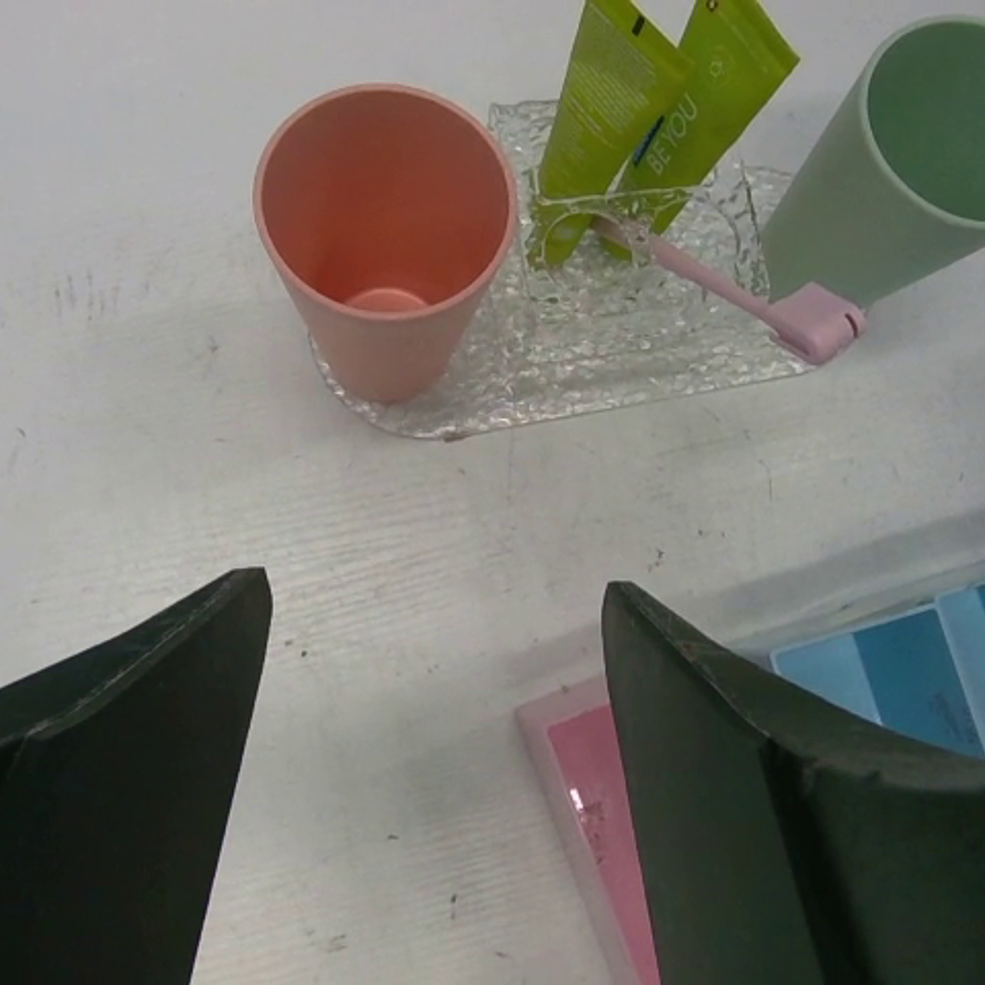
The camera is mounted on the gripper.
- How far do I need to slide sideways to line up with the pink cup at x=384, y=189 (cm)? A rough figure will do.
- 3 cm to the left, more or less.
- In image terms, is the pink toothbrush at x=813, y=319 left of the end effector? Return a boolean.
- False
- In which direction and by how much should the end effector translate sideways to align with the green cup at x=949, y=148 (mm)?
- Best guess: 211 mm to the right.
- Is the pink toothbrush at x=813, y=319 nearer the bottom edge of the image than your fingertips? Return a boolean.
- False.
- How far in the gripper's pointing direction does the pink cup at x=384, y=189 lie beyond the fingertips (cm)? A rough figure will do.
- Approximately 22 cm.
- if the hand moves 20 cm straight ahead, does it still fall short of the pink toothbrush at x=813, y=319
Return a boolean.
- False
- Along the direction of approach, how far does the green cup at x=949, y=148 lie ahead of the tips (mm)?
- Close to 256 mm.
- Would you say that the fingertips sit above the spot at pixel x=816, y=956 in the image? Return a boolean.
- True.
